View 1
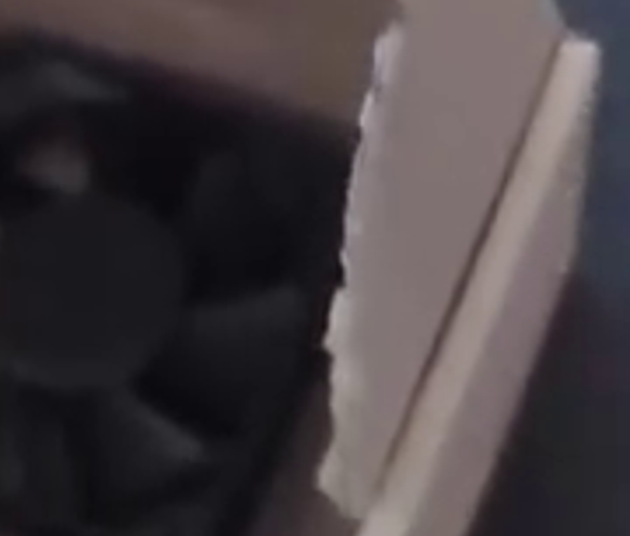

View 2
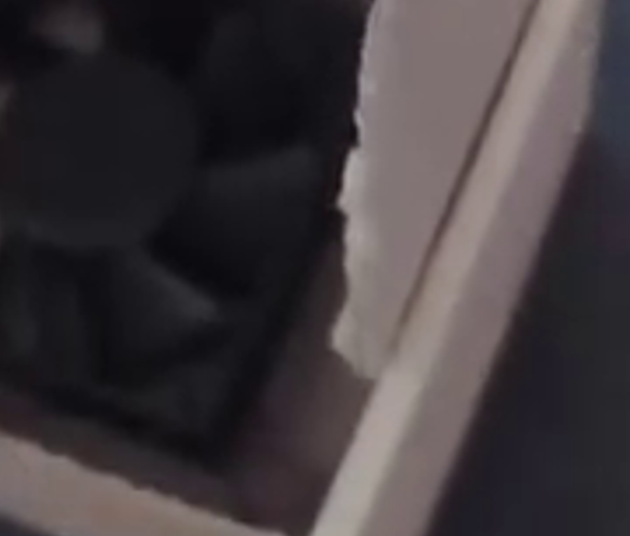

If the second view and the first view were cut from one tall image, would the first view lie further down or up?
up
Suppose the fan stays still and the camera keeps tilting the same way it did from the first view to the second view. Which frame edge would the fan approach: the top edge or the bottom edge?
the top edge
